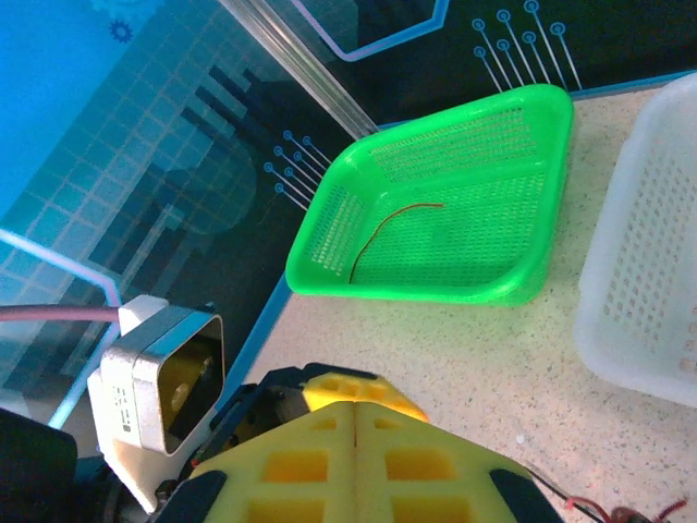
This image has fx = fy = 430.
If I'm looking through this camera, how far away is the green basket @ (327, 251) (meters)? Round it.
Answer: Around 0.66m.
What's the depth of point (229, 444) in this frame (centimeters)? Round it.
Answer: 19cm, roughly.
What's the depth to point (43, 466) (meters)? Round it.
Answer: Somewhere near 0.18m.
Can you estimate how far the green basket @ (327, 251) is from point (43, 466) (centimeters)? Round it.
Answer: The distance is about 50cm.
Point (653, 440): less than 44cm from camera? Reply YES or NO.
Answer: YES
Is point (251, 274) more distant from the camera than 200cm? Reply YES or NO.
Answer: NO
